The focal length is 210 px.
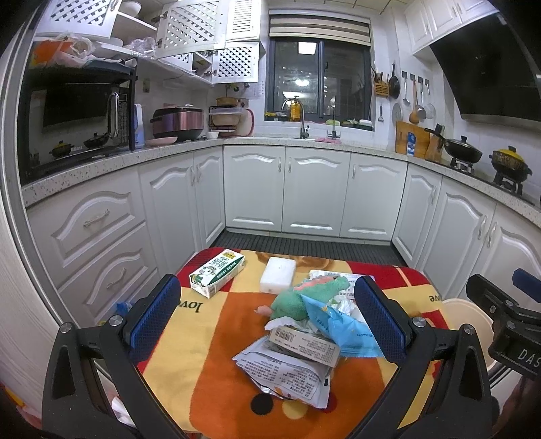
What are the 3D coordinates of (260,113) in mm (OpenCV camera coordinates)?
(-65, -1024, 1804)

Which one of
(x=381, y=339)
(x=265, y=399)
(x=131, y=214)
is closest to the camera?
(x=381, y=339)

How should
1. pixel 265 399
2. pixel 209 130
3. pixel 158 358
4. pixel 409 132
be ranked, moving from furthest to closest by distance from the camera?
pixel 209 130
pixel 409 132
pixel 158 358
pixel 265 399

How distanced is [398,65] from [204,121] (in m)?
1.874

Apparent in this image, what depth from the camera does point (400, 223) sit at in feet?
4.499

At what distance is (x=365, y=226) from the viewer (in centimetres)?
151.1

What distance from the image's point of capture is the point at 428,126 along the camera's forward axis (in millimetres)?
1297

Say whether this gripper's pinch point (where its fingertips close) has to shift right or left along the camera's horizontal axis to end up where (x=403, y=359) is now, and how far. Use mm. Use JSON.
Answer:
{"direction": "right", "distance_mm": 50}

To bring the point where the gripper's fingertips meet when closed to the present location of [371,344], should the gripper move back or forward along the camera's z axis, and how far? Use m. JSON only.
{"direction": "forward", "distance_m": 0.038}

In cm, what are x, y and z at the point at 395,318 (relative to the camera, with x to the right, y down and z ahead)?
(5.2, 4.0, 6.7)

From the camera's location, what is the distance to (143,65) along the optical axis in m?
0.693

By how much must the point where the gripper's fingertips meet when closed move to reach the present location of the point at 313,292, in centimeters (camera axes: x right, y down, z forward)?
(6.7, 6.8, 15.4)

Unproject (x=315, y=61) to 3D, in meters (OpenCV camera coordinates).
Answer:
(0.495, -1.643, 1.633)

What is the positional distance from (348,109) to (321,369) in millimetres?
2190

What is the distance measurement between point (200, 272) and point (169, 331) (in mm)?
129

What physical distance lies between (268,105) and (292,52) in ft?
2.282

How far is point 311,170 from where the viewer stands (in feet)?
4.624

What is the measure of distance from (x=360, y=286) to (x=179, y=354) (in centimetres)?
27.6

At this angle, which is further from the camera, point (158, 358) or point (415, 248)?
point (415, 248)

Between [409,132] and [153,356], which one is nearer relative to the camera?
[153,356]

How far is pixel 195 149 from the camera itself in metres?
1.049

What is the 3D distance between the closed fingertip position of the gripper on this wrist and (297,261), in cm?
35.4

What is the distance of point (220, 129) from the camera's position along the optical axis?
5.748 feet

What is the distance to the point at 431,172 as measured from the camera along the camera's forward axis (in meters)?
0.941

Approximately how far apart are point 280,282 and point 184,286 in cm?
19.3

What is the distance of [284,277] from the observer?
379 mm
